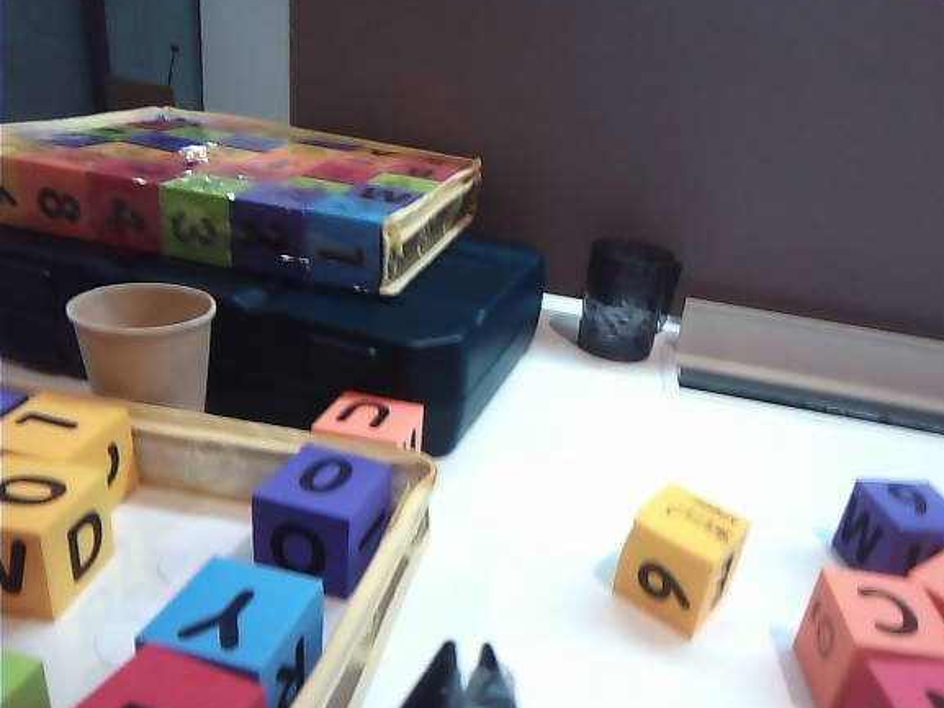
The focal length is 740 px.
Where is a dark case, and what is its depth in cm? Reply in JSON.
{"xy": [385, 331], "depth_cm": 46.1}
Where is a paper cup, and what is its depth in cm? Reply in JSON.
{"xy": [141, 342], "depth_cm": 40.8}
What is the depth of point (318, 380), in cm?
47.2
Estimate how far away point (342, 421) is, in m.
0.429
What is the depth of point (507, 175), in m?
0.728
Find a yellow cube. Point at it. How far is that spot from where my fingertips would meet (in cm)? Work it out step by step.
Where the fingertips would meet: pixel (464, 672), depth ≈ 9.5 cm
Yellow cube: pixel (679, 556), depth ≈ 37.3 cm
Forward = object depth − fingertip depth = 37.3 − 9.5 = 27.8 cm
Right of the fingertips ≈ 8.1 cm
Down from the fingertips ≈ 5.3 cm
Total distance = √(forward² + right² + down²) = √(27.8² + 8.1² + 5.3²) = 29.4 cm
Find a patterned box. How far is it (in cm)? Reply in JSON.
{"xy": [247, 183], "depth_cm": 53.1}
